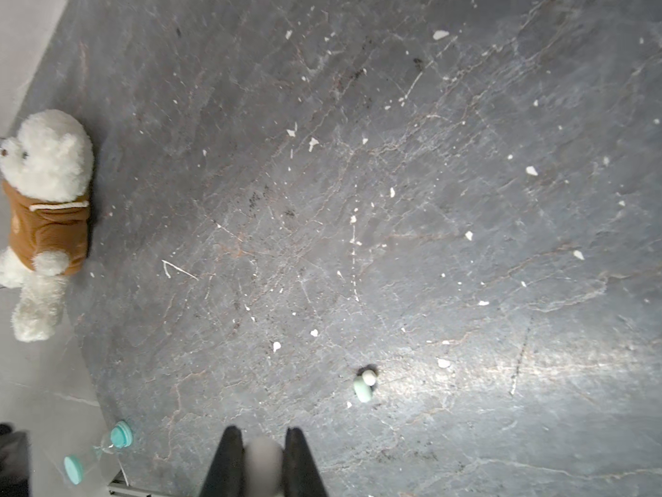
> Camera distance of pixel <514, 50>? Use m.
Approx. 0.233 m.
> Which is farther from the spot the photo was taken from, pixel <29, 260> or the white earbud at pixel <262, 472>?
Pixel <29, 260>.
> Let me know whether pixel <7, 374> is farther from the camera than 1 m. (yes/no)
No.
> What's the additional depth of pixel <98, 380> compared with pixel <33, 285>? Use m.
Approx. 0.126 m.
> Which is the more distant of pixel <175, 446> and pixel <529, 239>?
Pixel <175, 446>.
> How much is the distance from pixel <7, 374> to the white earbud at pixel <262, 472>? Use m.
Approx. 0.730 m.
